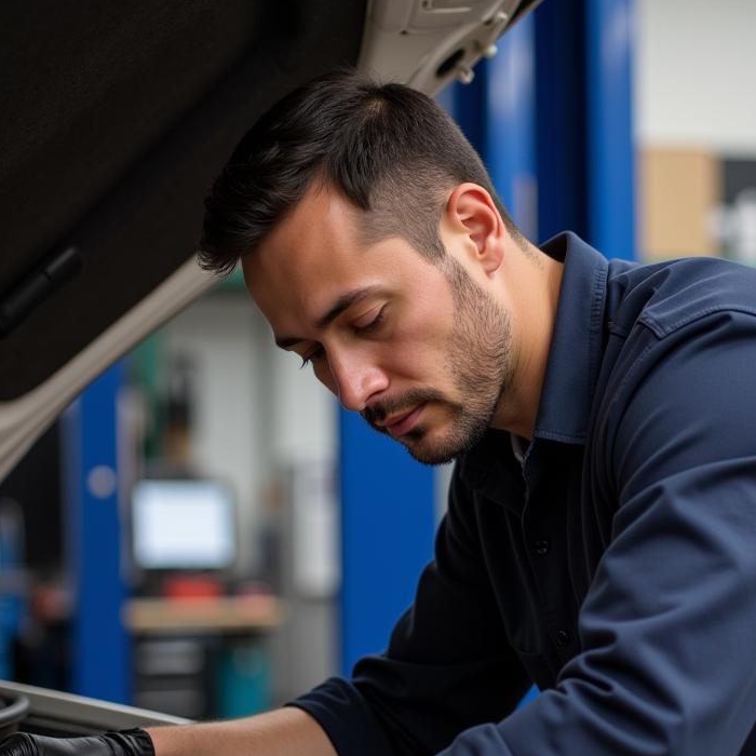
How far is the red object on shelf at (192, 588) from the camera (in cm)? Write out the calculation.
Opposite edges: (162, 586), (223, 586)
Real size: about 27.1 cm
Size in the image = 223 - 162 = 61 px
Focal length: about 1390 px
Distance = focal length * real size / size in the image = 1390 * 27.1 / 61 = 617.5 cm
